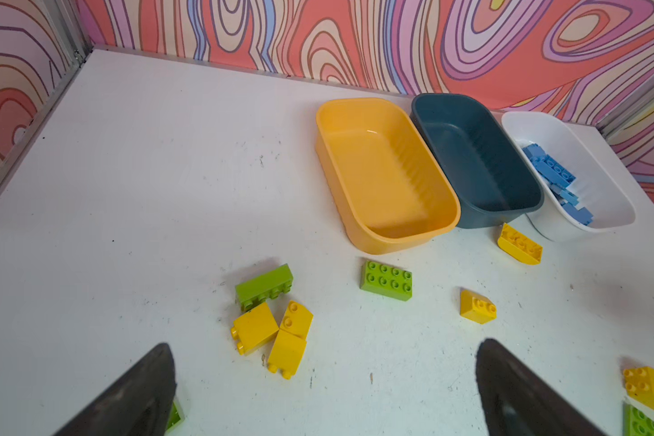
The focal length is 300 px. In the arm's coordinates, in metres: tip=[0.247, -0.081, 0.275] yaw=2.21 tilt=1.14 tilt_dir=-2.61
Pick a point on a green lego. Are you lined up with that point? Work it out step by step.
Green lego: pixel (386, 280)
Going straight down, the gripper lands at: (259, 419)
Gap right in the picture ≈ 0.142 m
Gap up in the picture ≈ 0.132 m
Picture right, in the arm's axes = (cos(yaw), sin(yaw)) = (cos(2.21), sin(2.21)) = (-0.597, 0.803)
Picture up, in the arm's axes = (-sin(yaw), cos(yaw)) = (-0.803, -0.597)
Move = gap right × picture right + gap up × picture up = 0.142 × (-0.597, 0.803) + 0.132 × (-0.803, -0.597) = (-0.191, 0.035) m
New position = tip + move = (0.247, -0.081) + (-0.191, 0.035) = (0.056, -0.046) m
Length of the move = √((-0.191)² + 0.035²) = 0.194 m
Lined up (within 0.02 m)? 0.194 ≥ 0.02, so no
